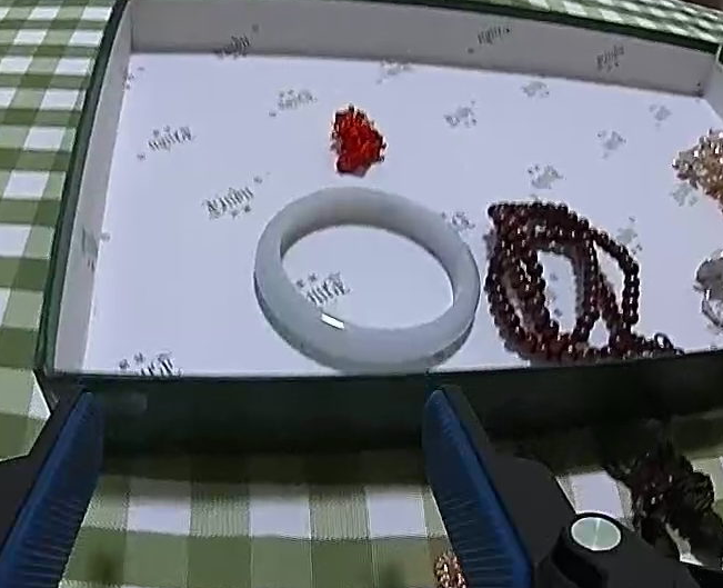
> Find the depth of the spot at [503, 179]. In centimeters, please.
26.7 cm or so.
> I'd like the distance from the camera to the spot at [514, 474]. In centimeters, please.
About 9.6 cm.
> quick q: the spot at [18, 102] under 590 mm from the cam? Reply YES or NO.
YES.
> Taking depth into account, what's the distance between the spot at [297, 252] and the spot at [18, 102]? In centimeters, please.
Approximately 14.1 cm.
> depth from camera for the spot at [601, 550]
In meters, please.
It's roughly 0.077 m from the lens.
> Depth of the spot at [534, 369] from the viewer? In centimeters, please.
15.5 cm or so.
